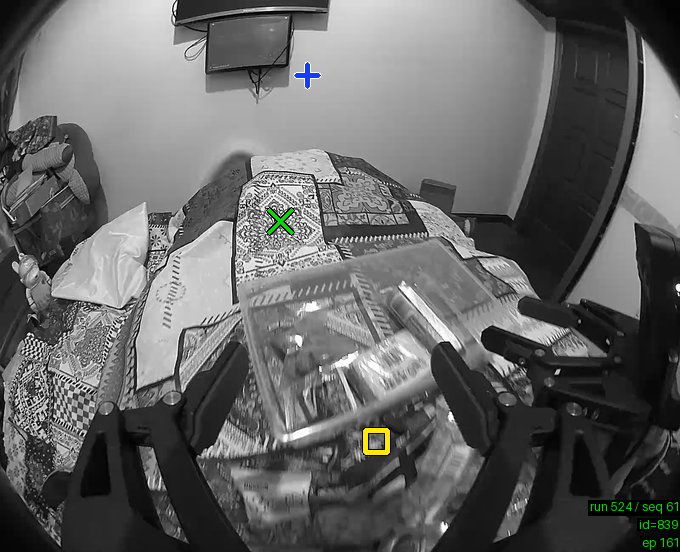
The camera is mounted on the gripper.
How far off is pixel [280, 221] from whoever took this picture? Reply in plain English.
The camera sees pixel [280, 221] at a depth of 0.485 m.
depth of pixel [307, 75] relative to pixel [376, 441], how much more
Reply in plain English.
Seen from the camera, pixel [307, 75] lies further off than pixel [376, 441] by about 0.862 m.
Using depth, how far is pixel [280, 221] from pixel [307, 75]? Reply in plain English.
From pixel [280, 221] to pixel [307, 75] it is 1.019 m.
